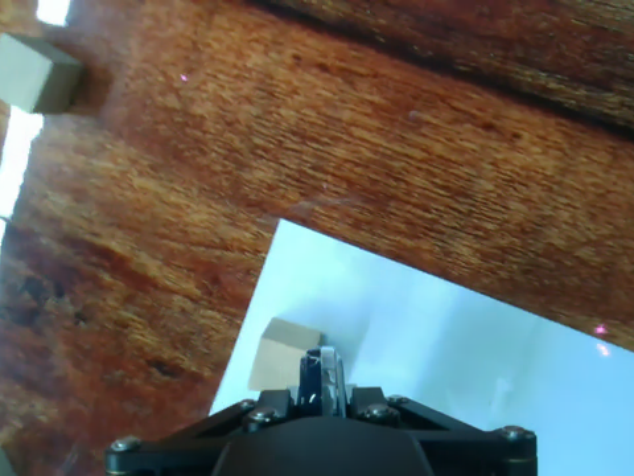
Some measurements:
Camera-to-point at (x=74, y=191) range?
A. 33.4 centimetres
B. 72.4 centimetres
A.
Range to the point at (x=118, y=230)?
A. 317.4 centimetres
B. 70.9 centimetres
C. 150.0 centimetres
D. 33.5 centimetres
D.
Compute the depth of the point at (x=370, y=210) in camera coordinates.
A. 48.9 centimetres
B. 31.3 centimetres
B.
